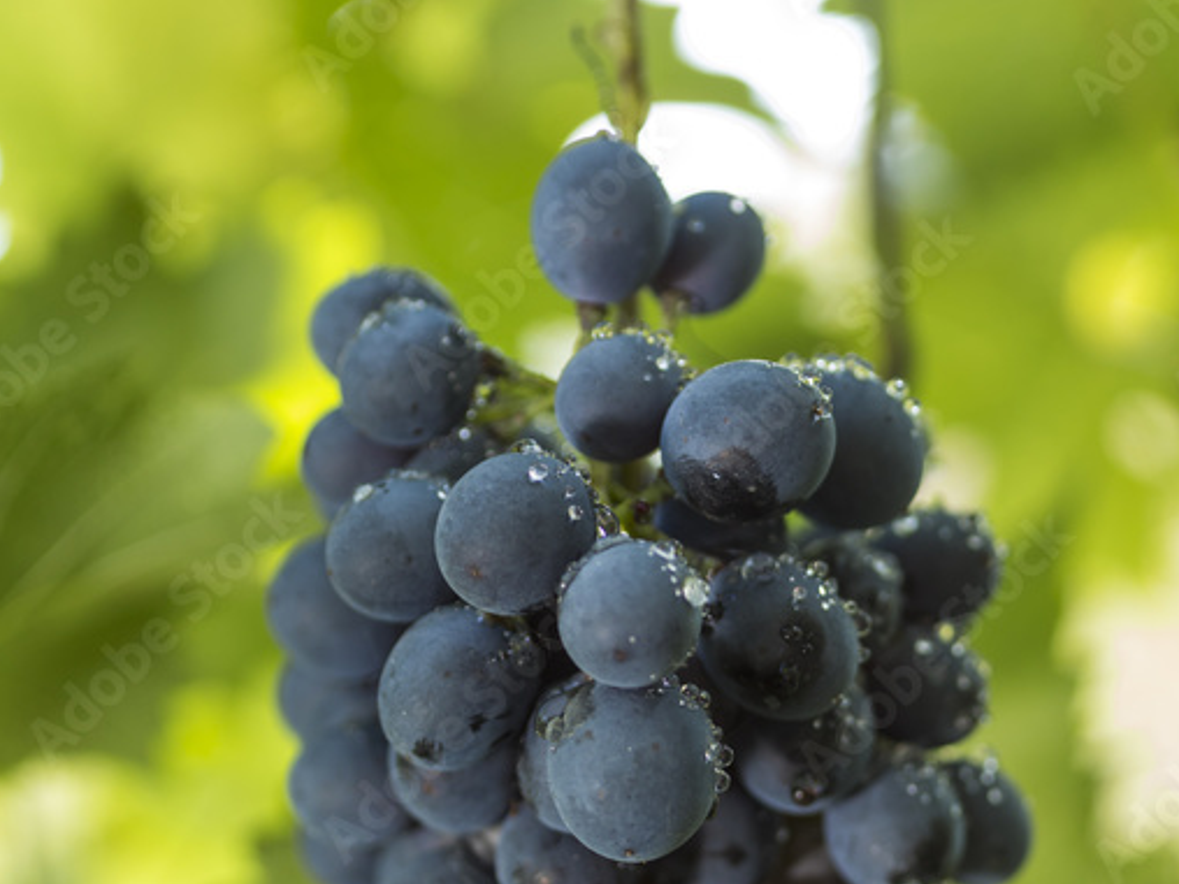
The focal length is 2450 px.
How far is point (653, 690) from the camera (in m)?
0.25
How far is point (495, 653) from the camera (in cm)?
26.1
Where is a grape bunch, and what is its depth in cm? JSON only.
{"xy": [630, 880], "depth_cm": 27.8}
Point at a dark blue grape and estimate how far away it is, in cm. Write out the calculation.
Position in the image: (634, 769)
Edges: (618, 859), (648, 685)
Apparent size = √((648 − 618)² + (859 − 685)²) = 177 px
Real size ≈ 1.8 cm
Distance = focal length × real size / apparent size = 2450 × 1.8 / 177 = 24.9 cm
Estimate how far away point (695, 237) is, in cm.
28.2
